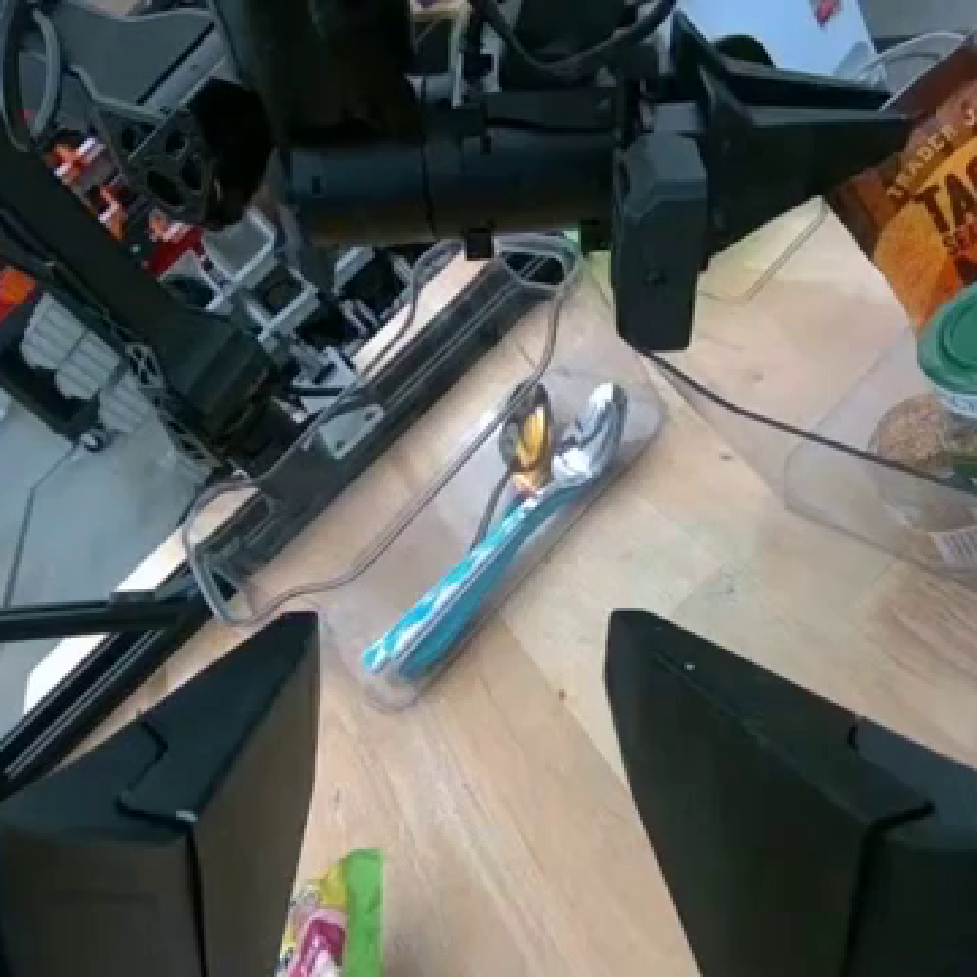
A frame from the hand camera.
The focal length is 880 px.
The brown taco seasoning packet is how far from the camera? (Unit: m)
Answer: 0.298 meters
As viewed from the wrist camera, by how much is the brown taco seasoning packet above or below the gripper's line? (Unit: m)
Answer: up by 0.057 meters
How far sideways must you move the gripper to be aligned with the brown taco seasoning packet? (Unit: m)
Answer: right by 0.193 meters
